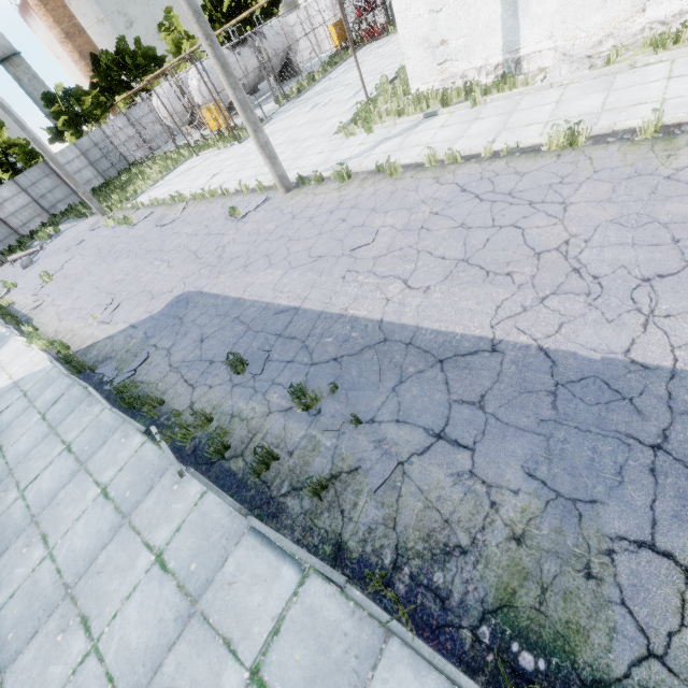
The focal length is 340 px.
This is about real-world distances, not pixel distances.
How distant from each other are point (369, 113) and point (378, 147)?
315 centimetres

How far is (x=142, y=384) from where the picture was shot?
24.0ft

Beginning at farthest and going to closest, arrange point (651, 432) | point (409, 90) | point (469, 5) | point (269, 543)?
1. point (409, 90)
2. point (469, 5)
3. point (269, 543)
4. point (651, 432)

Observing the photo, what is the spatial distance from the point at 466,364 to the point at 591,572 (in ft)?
7.84

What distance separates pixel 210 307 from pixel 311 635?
22.7 feet

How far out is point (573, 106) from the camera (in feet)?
25.8

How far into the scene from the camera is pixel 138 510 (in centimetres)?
509

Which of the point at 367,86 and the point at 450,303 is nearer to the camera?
the point at 450,303

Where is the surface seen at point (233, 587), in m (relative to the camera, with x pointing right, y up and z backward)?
(-1.22, -2.69, -3.80)

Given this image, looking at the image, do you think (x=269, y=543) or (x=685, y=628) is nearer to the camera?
(x=685, y=628)

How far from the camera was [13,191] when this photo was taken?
91.5ft

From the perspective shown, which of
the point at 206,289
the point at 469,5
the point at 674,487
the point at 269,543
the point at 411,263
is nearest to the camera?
the point at 674,487

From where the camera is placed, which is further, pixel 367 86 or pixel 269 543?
pixel 367 86

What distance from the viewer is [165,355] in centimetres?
773

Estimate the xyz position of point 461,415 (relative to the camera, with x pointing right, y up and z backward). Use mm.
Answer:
(1409, -856, -4117)

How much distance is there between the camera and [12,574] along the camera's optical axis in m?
5.22

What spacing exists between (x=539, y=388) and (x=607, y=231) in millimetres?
2967

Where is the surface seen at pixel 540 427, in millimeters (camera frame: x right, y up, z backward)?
(2105, -894, -3691)

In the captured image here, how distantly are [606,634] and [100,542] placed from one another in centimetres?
603

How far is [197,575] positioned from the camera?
4.09m

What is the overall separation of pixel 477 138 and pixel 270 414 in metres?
8.44

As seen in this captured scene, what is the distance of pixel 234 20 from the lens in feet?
48.8

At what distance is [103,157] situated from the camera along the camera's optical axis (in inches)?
1262
